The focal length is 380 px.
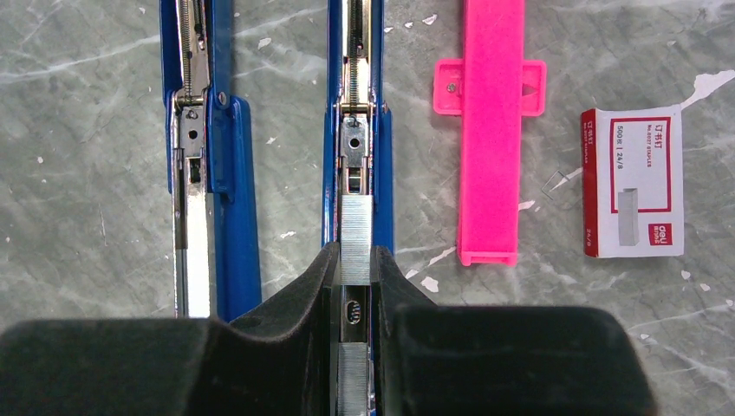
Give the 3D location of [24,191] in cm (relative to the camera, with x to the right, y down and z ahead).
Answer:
(-18.0, -0.7, 19.2)

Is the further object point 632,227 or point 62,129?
point 62,129

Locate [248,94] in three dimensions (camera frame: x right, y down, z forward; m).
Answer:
(-0.063, -0.055, 0.186)

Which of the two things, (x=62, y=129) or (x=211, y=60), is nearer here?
(x=211, y=60)

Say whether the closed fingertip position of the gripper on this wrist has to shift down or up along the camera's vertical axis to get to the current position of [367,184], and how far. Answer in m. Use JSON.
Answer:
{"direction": "up", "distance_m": 0.028}

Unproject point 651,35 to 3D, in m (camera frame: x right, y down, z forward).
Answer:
(0.132, -0.082, 0.178)

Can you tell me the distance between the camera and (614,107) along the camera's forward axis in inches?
7.03

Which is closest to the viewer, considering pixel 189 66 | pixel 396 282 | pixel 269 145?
pixel 396 282

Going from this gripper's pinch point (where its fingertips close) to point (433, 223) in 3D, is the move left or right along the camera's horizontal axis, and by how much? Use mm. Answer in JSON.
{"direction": "right", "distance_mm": 35}

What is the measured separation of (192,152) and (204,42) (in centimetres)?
5.0

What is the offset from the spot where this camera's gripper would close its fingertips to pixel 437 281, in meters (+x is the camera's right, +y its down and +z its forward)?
(0.036, 0.018, 0.034)

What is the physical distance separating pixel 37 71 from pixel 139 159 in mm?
70

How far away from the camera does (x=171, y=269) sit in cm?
18.9

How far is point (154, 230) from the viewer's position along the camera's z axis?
0.189m

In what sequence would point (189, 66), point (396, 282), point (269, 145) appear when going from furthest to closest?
point (269, 145) → point (189, 66) → point (396, 282)

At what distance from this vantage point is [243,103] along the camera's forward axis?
7.14 inches

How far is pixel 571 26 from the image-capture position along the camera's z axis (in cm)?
17.9

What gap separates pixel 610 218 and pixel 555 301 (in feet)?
0.152

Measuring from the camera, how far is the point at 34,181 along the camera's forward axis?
0.192 m

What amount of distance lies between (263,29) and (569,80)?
151 mm

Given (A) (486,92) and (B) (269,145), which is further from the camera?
(B) (269,145)

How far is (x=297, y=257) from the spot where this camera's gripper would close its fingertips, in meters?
0.049

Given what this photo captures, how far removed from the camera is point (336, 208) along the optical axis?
0.511 feet

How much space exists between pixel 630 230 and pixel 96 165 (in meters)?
0.260

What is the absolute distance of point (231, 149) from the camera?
0.573 feet

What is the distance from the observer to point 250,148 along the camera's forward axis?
0.607 ft

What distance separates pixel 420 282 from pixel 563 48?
0.133 meters
